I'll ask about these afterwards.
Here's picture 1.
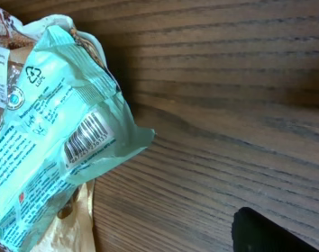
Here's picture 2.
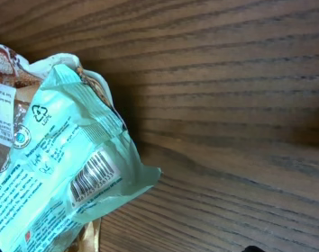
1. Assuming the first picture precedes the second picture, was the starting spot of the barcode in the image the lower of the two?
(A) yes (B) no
B
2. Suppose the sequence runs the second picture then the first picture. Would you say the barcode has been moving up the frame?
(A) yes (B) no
A
